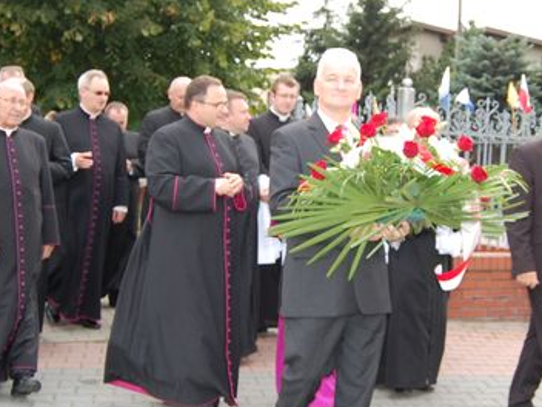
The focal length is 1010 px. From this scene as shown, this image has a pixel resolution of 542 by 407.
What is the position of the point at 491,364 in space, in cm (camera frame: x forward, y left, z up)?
(813, -179, -131)

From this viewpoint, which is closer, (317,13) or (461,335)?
(461,335)

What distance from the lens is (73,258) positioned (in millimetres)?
9053

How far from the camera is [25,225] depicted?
22.0 feet

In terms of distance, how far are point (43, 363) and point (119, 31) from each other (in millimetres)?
8051

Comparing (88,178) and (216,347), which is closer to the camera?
(216,347)

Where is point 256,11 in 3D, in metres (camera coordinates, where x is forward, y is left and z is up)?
(16.64, 0.24, 3.16)

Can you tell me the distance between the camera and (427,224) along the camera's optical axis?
4.98m

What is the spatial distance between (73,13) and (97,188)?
19.7 feet

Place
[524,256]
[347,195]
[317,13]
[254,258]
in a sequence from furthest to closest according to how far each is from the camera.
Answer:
1. [317,13]
2. [254,258]
3. [524,256]
4. [347,195]

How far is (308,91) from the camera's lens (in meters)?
47.4

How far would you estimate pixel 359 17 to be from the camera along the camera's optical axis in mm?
48920

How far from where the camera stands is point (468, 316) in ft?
32.3

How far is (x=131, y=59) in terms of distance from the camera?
15.4 metres

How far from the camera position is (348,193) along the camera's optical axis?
4.61 meters

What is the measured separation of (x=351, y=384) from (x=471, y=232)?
4.27ft

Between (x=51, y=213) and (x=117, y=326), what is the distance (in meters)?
1.11

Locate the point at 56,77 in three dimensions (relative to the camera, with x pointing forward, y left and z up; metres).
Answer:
(15.59, 3.25, 1.91)

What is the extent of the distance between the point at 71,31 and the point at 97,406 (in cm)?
882

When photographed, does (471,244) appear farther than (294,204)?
Yes

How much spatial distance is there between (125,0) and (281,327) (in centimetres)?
984

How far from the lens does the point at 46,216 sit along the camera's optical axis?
7.07 m

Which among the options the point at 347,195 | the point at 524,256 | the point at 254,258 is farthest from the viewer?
the point at 254,258
